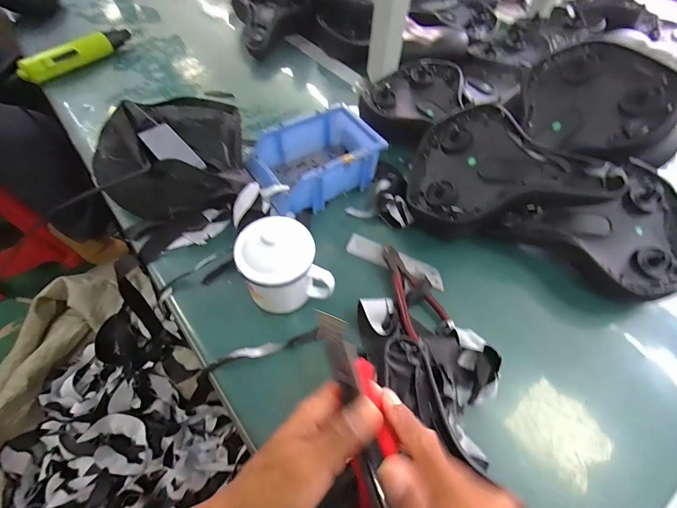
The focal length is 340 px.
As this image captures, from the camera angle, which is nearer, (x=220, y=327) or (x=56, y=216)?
(x=220, y=327)

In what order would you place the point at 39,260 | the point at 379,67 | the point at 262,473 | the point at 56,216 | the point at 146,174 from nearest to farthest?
the point at 262,473, the point at 146,174, the point at 379,67, the point at 56,216, the point at 39,260

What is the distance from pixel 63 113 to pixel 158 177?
375 millimetres

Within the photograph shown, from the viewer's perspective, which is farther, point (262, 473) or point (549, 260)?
point (549, 260)

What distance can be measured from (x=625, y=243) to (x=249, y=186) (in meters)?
0.501

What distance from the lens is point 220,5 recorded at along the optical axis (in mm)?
1115

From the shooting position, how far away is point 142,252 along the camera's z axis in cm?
44.5

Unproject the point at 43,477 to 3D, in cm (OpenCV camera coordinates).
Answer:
(-58.0, 44.0, 66.2)

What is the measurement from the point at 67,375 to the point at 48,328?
0.145 metres

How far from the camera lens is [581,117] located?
45.4cm

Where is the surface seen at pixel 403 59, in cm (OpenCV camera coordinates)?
(12.4, -37.0, 64.3)

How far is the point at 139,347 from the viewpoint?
70.6cm

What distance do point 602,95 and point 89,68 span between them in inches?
37.38

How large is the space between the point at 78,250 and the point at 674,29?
1.913m

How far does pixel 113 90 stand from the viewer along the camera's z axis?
0.697 metres

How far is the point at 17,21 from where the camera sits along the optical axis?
40.85 inches

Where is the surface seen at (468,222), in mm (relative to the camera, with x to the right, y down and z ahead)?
(164, -40, 429)

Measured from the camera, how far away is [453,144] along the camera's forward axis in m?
0.491

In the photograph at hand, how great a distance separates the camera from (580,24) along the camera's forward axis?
806 mm

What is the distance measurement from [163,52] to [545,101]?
77.6 cm

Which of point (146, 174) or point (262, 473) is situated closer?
point (262, 473)

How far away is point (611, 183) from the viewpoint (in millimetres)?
398

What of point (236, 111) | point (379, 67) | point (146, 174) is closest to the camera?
point (146, 174)
